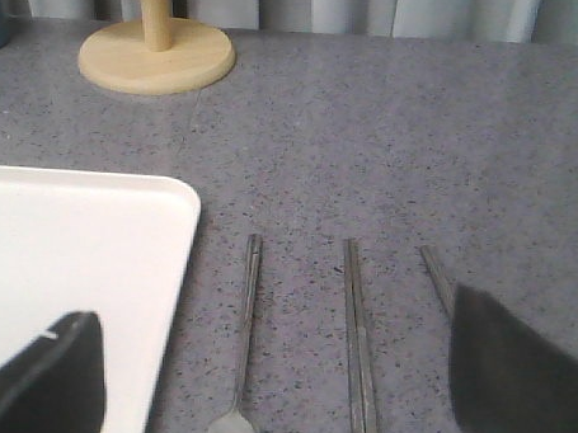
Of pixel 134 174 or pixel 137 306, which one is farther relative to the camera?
pixel 134 174

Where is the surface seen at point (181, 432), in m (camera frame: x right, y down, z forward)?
(-0.052, 0.103, 0.304)

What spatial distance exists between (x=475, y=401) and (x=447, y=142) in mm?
420

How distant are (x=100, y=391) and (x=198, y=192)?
1.100 ft

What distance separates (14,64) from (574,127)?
19.83 inches

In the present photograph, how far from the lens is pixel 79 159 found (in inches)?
18.31

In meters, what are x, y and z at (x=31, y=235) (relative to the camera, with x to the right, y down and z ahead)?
(-0.165, 0.012, 0.398)

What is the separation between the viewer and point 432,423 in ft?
1.036

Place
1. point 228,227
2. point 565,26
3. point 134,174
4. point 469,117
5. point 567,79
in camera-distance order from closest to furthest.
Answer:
point 228,227
point 134,174
point 469,117
point 567,79
point 565,26

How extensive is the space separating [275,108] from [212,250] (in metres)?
0.184

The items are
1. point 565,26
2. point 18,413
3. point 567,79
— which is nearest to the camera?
point 18,413

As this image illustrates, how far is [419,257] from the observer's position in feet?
1.325

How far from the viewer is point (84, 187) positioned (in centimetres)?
43.6

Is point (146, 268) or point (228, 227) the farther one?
point (228, 227)

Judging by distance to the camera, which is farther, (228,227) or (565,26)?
(565,26)

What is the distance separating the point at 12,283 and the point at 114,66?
0.259 meters

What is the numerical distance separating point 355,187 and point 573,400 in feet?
1.239

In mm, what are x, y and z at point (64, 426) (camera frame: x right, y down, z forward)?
(-34, 32, 97)

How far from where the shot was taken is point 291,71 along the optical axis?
0.590m

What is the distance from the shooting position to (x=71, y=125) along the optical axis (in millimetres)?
502

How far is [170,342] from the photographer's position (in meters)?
0.344

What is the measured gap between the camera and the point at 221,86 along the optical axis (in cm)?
56.1

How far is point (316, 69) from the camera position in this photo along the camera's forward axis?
1.958 ft
